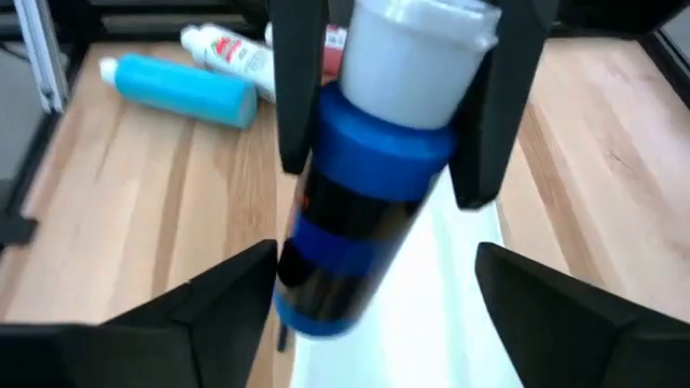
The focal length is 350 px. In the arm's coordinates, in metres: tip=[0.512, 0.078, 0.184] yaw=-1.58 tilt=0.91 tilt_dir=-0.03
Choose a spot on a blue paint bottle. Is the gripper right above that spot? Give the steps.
Blue paint bottle: at (357, 184)
Spot straight below the gripper: (378, 254)
Offset right in the image ≈ -0.010 m
Offset up in the image ≈ -0.002 m
Image right, in the arm's axes = (cos(yaw), sin(yaw)) = (cos(-1.58), sin(-1.58)) = (-0.009, -1.000)
Image up, in the arm's axes = (-sin(yaw), cos(yaw)) = (1.000, -0.009)
Move = offset right × image right + offset up × image up = -0.010 × (-0.009, -1.000) + (-0.002) × (1.000, -0.009) = (-0.002, 0.010) m
Goal = tip + move = (0.512, 0.078) + (-0.002, 0.010) = (0.510, 0.088) m
Length of the move = √((-0.002)² + 0.010²) = 0.010 m
Lined up (within 0.02 m)? 0.010 < 0.02, so yes
